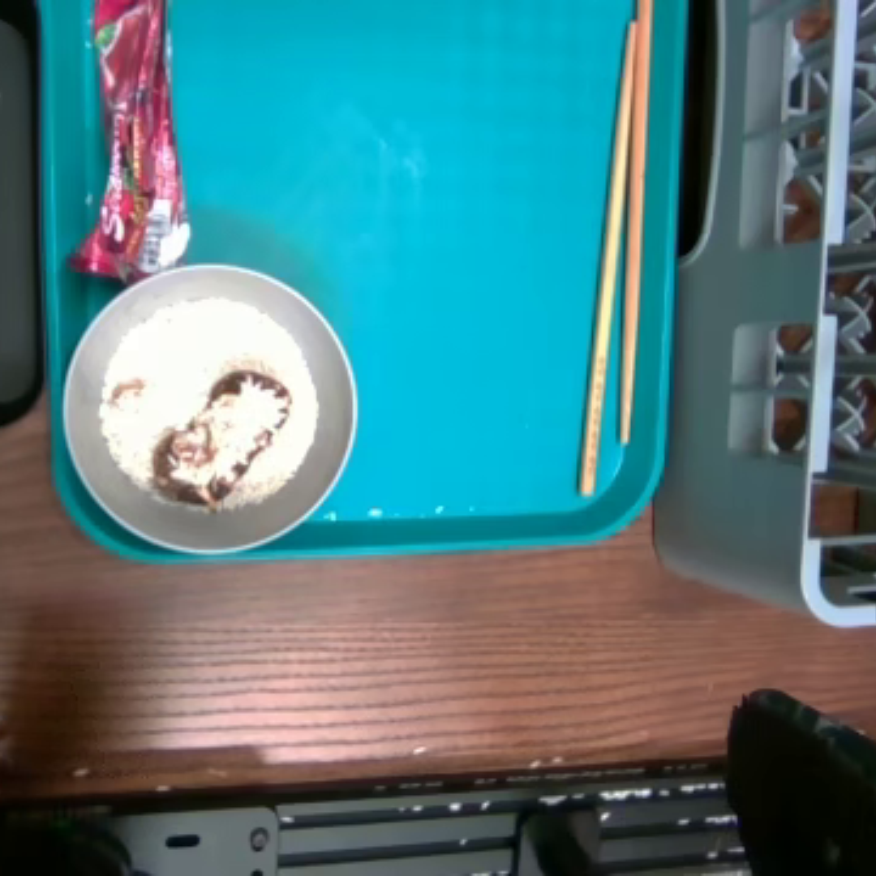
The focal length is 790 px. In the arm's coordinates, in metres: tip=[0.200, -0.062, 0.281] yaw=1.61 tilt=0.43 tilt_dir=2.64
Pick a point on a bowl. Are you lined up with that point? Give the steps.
Bowl: at (193, 531)
Where the gripper would land: (215, 464)
Gap right in the image ≈ -0.010 m
Gap up in the image ≈ -0.029 m
Image right, in the arm's axes = (cos(yaw), sin(yaw)) = (cos(1.61), sin(1.61)) = (-0.039, 0.999)
Image up, in the arm's axes = (-sin(yaw), cos(yaw)) = (-0.999, -0.039)
Move = gap right × image right + gap up × image up = -0.010 × (-0.039, 0.999) + (-0.029) × (-0.999, -0.039) = (0.029, -0.009) m
New position = tip + move = (0.200, -0.062) + (0.029, -0.009) = (0.229, -0.071) m
Distance to move = √(0.029² + (-0.009)²) = 0.030 m
Lined up (within 0.02 m)? 0.030 ≥ 0.02, so no
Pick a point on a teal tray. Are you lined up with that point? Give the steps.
Teal tray: at (392, 122)
Where the gripper would land: (215, 464)
Gap right in the image ≈ 0.086 m
Gap up in the image ≈ 0.160 m
Image right, in the arm's axes = (cos(yaw), sin(yaw)) = (cos(1.61), sin(1.61)) = (-0.039, 0.999)
Image up, in the arm's axes = (-sin(yaw), cos(yaw)) = (-0.999, -0.039)
Move = gap right × image right + gap up × image up = 0.086 × (-0.039, 0.999) + 0.160 × (-0.999, -0.039) = (-0.163, 0.080) m
New position = tip + move = (0.200, -0.062) + (-0.163, 0.080) = (0.037, 0.018) m
Distance to move = √((-0.163)² + 0.080²) = 0.182 m
Lined up (within 0.02 m)? 0.182 ≥ 0.02, so no
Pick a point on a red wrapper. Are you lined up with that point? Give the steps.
Red wrapper: at (139, 239)
Where the gripper would land: (215, 464)
Gap right in the image ≈ -0.030 m
Gap up in the image ≈ 0.093 m
Image right, in the arm's axes = (cos(yaw), sin(yaw)) = (cos(1.61), sin(1.61)) = (-0.039, 0.999)
Image up, in the arm's axes = (-sin(yaw), cos(yaw)) = (-0.999, -0.039)
Move = gap right × image right + gap up × image up = -0.030 × (-0.039, 0.999) + 0.093 × (-0.999, -0.039) = (-0.092, -0.034) m
New position = tip + move = (0.200, -0.062) + (-0.092, -0.034) = (0.108, -0.096) m
Distance to move = √((-0.092)² + (-0.034)²) = 0.098 m
Lined up (within 0.02 m)? 0.098 ≥ 0.02, so no
